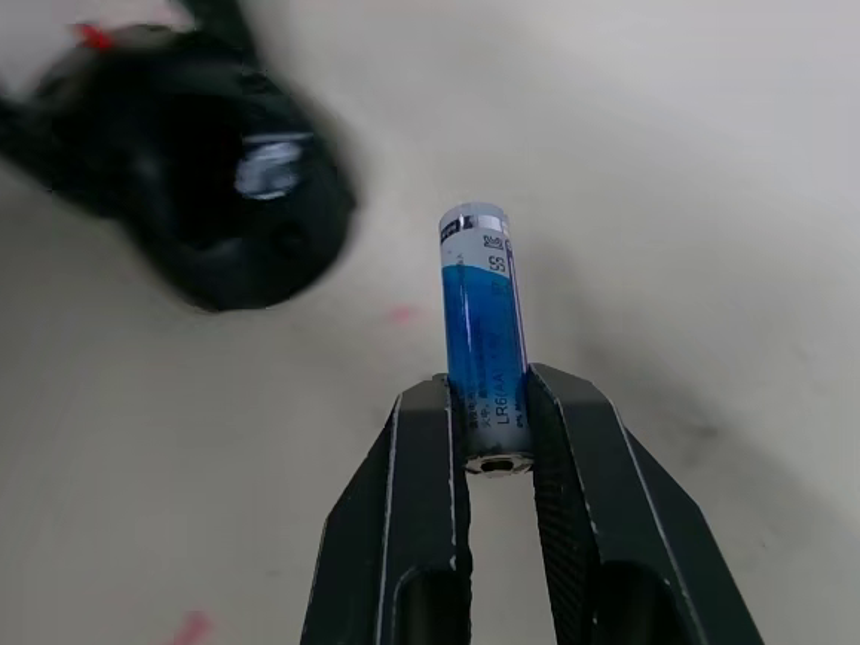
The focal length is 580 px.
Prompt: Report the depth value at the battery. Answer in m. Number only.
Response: 0.10

